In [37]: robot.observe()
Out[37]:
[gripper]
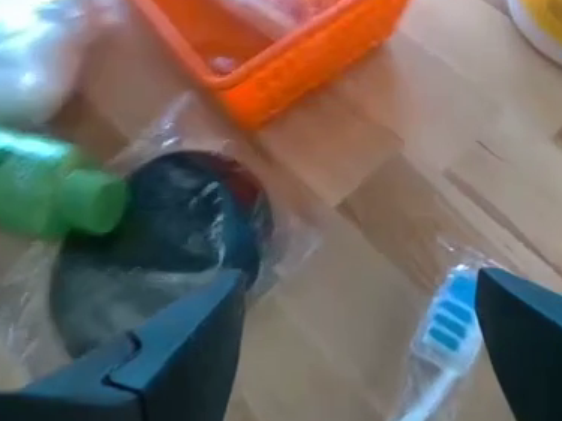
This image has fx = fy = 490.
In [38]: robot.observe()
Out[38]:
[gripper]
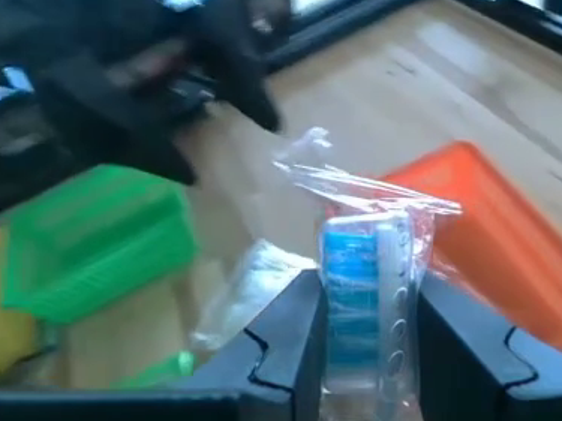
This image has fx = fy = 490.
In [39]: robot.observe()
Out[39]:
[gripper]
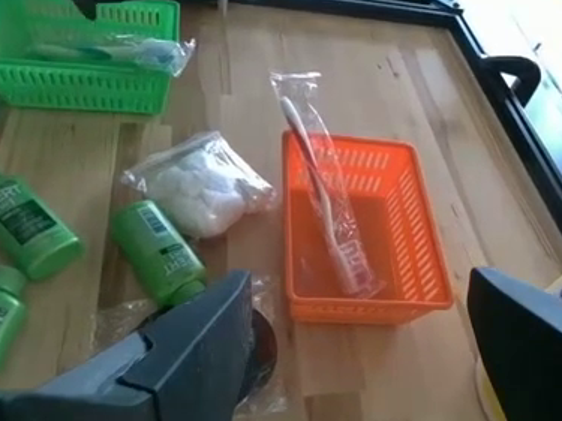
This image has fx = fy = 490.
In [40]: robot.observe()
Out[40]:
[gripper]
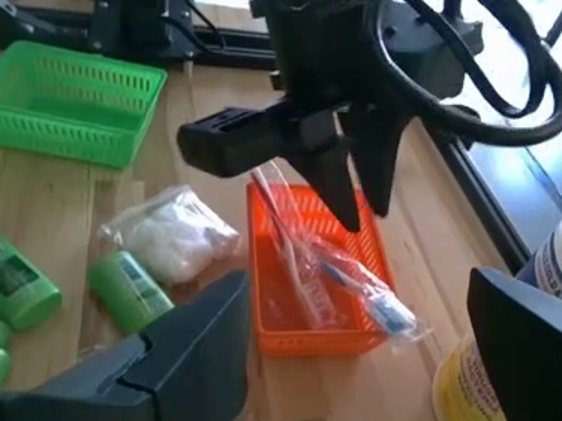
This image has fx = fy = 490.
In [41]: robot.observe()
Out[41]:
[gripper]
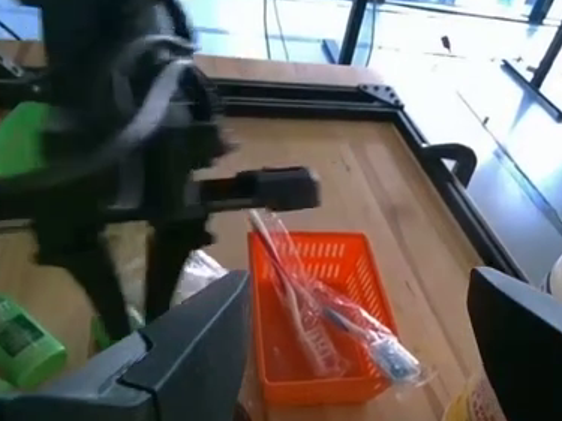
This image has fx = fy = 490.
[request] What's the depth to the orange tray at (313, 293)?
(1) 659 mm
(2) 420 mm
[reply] 2
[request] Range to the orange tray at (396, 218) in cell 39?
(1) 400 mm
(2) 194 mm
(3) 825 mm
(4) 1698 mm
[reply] 1
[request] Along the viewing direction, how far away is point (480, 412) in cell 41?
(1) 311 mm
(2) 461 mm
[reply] 1
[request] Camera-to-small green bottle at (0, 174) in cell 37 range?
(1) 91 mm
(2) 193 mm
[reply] 2
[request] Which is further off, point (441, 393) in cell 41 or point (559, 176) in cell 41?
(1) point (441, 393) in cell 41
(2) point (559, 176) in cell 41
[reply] 2
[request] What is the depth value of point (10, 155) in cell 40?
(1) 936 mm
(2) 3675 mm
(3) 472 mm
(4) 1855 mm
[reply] 3
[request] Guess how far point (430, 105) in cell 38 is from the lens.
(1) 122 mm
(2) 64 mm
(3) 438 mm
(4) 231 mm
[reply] 3
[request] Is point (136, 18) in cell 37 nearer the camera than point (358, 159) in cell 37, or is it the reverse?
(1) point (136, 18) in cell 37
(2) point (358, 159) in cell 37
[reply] 2
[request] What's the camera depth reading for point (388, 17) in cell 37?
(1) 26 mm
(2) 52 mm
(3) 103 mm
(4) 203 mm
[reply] 4
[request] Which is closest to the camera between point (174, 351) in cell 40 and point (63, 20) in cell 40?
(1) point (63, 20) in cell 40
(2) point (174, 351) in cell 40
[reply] 2
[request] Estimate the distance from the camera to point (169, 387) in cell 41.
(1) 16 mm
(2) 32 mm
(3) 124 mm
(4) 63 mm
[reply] 4
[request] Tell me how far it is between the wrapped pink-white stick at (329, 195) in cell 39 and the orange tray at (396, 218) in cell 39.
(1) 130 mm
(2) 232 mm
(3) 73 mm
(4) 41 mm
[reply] 3
